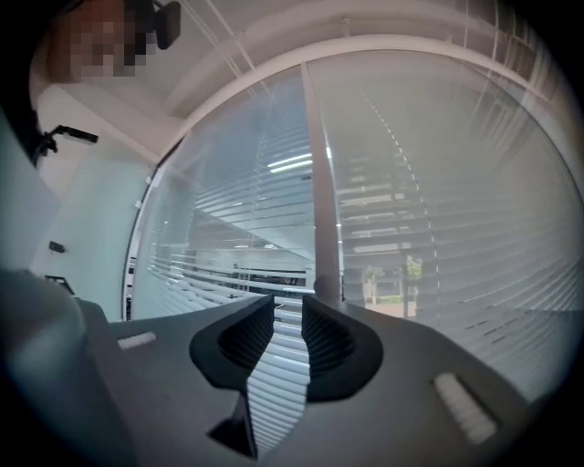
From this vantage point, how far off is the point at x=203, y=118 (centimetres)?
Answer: 88.6 centimetres
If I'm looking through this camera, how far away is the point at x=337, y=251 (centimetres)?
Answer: 17.1 centimetres
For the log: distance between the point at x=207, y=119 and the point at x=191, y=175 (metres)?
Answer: 0.666 metres
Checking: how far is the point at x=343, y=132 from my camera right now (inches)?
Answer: 9.3 inches
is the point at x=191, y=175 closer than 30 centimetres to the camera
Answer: Nope
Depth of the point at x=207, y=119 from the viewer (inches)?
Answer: 31.6 inches
